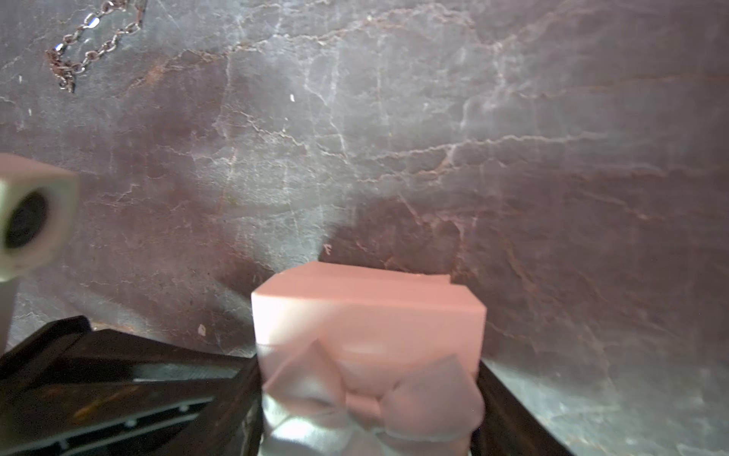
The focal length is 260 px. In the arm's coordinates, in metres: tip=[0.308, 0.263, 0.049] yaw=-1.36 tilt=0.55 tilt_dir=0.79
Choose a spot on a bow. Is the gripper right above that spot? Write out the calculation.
Bow: pixel (429, 410)
Spot straight below the gripper: (361, 369)
Gap right in the image ≈ 0.025 m
Gap up in the image ≈ 0.004 m
Image right, in the arm's axes = (cos(yaw), sin(yaw)) = (cos(-1.36), sin(-1.36)) = (0.209, -0.978)
Image up, in the arm's axes = (-sin(yaw), cos(yaw)) = (0.978, 0.209)
Move = gap right × image right + gap up × image up = 0.025 × (0.209, -0.978) + 0.004 × (0.978, 0.209) = (0.009, -0.024) m
Goal = tip + move = (0.308, 0.263) + (0.009, -0.024) = (0.317, 0.239) m
Distance to move = √(0.009² + (-0.024)²) = 0.026 m
Lined up (within 0.02 m)? 0.026 ≥ 0.02, so no
